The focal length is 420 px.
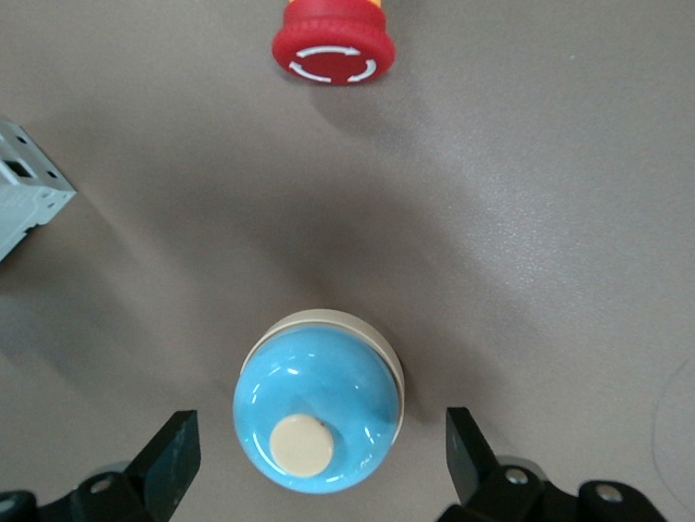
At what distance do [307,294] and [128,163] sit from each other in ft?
0.283

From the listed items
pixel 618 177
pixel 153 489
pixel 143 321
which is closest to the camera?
pixel 153 489

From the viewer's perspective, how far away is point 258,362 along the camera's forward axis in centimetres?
13.6

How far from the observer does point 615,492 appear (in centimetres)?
9.4

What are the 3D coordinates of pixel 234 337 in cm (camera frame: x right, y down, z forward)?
(-4.6, 3.0, 16.8)

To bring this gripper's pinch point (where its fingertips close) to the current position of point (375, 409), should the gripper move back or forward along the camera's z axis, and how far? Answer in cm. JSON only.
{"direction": "back", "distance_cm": 3.3}

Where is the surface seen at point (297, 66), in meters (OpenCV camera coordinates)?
(-0.017, -0.063, 0.135)

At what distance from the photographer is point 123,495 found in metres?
0.099

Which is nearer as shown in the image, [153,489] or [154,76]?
[153,489]

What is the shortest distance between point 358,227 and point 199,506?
0.456 feet

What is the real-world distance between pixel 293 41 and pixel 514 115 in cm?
7.8

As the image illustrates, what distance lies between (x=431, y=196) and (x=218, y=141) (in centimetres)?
8.2

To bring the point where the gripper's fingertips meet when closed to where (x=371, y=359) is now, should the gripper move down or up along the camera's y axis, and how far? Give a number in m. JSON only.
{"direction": "up", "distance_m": 0.028}

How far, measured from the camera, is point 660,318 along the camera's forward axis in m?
0.148

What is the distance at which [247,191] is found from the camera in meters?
0.159

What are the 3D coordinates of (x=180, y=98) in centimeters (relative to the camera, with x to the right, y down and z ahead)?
(-6.3, -6.2, 15.7)

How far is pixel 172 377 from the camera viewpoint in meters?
0.173

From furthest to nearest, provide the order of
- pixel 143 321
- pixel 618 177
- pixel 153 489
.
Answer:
pixel 143 321 > pixel 618 177 > pixel 153 489

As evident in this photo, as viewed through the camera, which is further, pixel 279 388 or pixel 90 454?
pixel 90 454

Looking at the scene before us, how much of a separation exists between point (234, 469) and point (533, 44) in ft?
0.650

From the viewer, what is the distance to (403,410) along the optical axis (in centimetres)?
16.0

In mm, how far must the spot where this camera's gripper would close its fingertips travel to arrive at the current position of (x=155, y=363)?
73

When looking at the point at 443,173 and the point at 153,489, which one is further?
the point at 443,173

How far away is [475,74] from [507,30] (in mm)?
17

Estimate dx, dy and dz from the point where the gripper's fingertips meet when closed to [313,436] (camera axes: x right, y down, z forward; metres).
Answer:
(0.000, -0.008, -0.039)

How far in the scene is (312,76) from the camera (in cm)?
14.3

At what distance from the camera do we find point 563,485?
0.526ft
